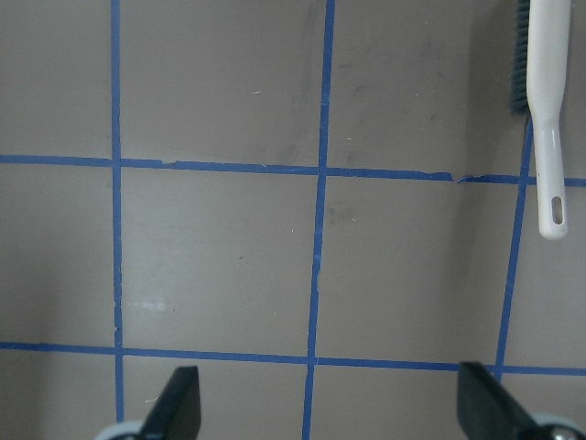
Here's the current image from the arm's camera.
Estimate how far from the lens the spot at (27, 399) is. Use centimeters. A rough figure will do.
The camera is 55 centimeters from the spot at (27, 399).
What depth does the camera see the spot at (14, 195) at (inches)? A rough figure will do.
It's 20 inches away.
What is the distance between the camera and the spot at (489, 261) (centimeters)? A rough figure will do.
It's roughly 52 centimeters from the lens.
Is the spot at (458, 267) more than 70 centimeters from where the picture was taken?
No.
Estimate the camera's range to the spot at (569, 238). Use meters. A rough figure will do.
Estimated at 0.51 meters.
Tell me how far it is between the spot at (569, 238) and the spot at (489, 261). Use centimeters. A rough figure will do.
That's roughly 10 centimeters.
